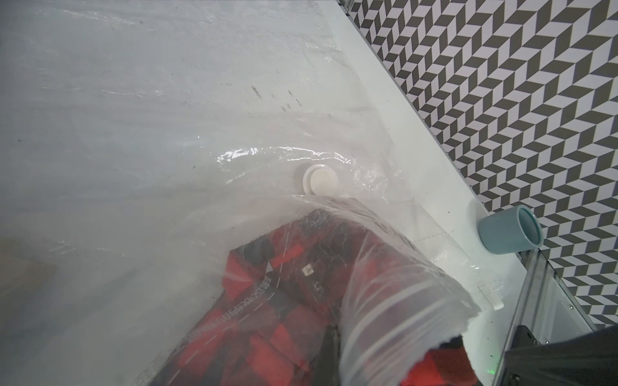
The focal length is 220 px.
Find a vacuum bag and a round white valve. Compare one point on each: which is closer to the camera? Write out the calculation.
Vacuum bag: pixel (167, 133), depth ≈ 24.8 cm
Round white valve: pixel (320, 179), depth ≈ 30.6 cm
Depths: 24.8 < 30.6
Closer to the camera: vacuum bag
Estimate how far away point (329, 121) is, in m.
0.369
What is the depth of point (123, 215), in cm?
20.2
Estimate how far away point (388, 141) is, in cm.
42.2
